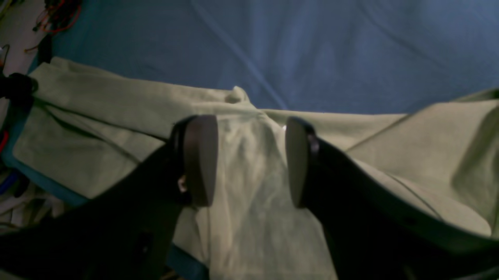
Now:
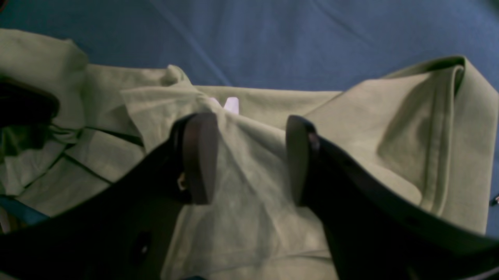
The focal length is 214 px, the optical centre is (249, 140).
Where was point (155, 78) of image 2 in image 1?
[219, 97]
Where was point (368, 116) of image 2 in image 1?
[438, 143]
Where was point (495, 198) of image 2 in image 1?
out of view
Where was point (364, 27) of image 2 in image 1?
[431, 48]
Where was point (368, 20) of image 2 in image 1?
[436, 42]
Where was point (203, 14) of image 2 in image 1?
[262, 40]
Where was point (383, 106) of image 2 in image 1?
[457, 133]
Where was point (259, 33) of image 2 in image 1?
[316, 57]
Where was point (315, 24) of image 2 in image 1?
[376, 47]
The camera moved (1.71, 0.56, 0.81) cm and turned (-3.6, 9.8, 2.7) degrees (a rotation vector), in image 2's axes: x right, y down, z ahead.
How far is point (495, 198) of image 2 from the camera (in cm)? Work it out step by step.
In image 1: out of view, so can't triangulate
Depth by eye ≈ 16.2 cm
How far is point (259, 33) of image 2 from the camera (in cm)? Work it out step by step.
In image 1: (316, 57)
Lens distortion: small
With the camera's turn undone = (316, 57) rotated by (3.6, -9.8, -2.7) degrees = (275, 42)
Disparity in x = 275 − 259 = 16 px
Pixels from centre = 275 − 249 = 26 px
Depth = (focal length × move right − pixels from centre × move ahead) / disparity = (214 × 1.71 − 26 × 0.81) / 16 = (365.94 − 21.06) / 16 = 344.88 / 16 = 21.6 cm
